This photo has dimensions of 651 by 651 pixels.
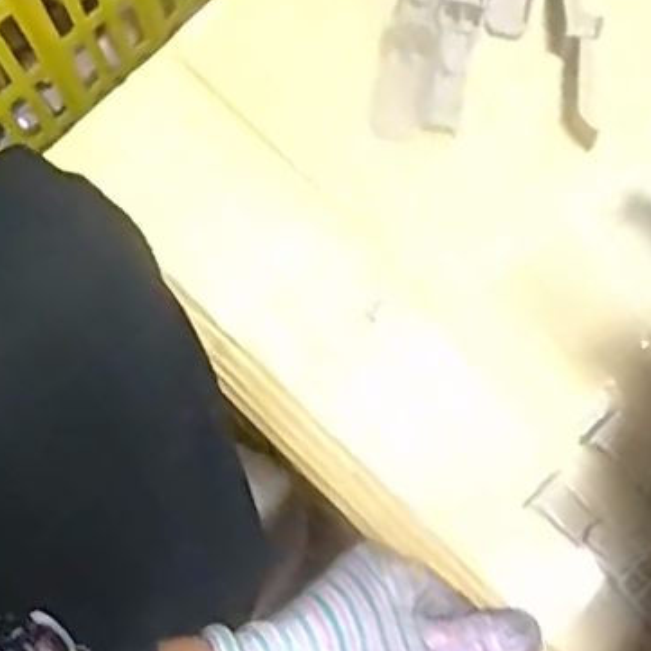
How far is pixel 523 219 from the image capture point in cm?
45.7

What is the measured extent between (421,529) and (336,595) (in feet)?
0.19

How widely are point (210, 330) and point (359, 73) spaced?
0.14 meters

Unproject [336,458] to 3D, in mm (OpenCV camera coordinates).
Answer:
(5, 59, 447)

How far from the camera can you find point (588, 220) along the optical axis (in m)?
0.45

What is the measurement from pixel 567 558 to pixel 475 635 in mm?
51

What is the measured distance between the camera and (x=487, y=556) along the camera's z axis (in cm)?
42.5

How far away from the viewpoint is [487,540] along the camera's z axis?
426mm

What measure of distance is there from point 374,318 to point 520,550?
119 millimetres

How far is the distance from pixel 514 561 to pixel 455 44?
0.23m

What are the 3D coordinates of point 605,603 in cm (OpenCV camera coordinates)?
(11.3, 11.2, 40.4)

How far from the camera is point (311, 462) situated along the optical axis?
0.45 m

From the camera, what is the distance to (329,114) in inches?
18.60

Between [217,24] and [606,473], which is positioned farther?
[217,24]

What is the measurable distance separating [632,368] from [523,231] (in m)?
0.08

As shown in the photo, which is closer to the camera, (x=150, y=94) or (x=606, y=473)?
(x=606, y=473)

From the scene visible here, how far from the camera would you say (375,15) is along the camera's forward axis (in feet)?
1.60

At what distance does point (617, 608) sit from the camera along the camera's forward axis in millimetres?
403

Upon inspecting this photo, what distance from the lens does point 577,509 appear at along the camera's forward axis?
0.42m

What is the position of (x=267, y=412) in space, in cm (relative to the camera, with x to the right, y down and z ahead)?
(-2.5, 3.8, 44.8)
